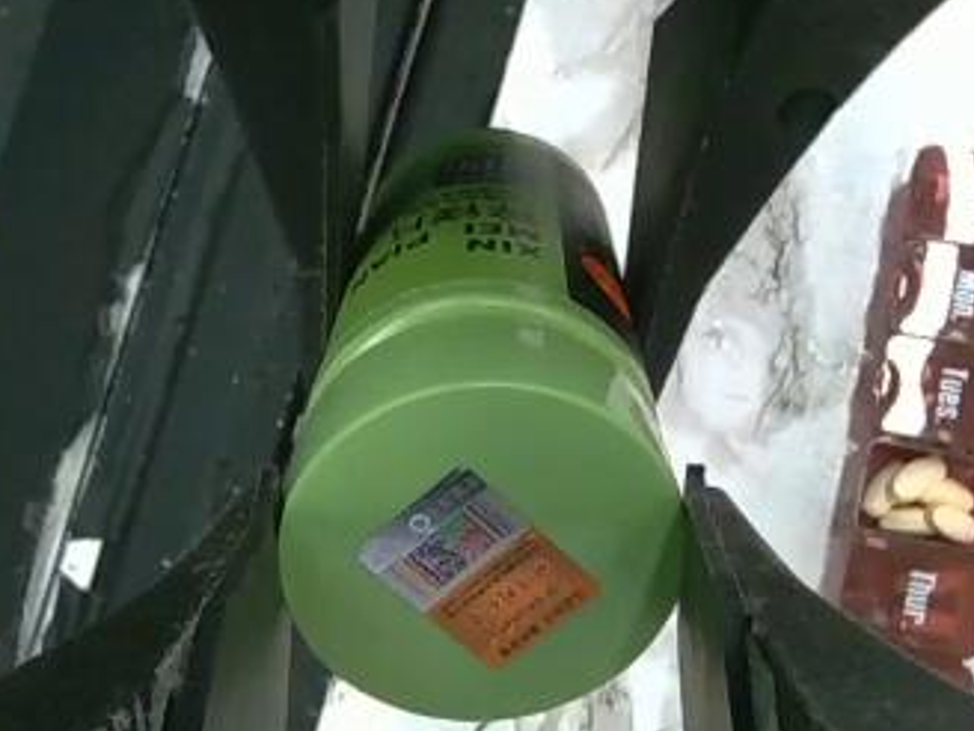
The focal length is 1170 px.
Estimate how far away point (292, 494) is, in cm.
13.4
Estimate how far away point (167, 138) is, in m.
0.39
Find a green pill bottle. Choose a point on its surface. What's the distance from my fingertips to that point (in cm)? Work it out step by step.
Where the fingertips would meet: at (494, 520), depth: about 14.9 cm
Green pill bottle: at (479, 545), depth: about 13.7 cm
Ahead = object depth - fingertip depth = 13.7 - 14.9 = -1.2 cm
Right of the fingertips: about -0.1 cm
Down from the fingertips: about 0.1 cm
Total distance = sqrt(ahead^2 + right^2 + down^2) = sqrt((-1.2)^2 + (-0.1)^2 + 0.1^2) = 1.2 cm
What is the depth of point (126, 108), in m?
0.39
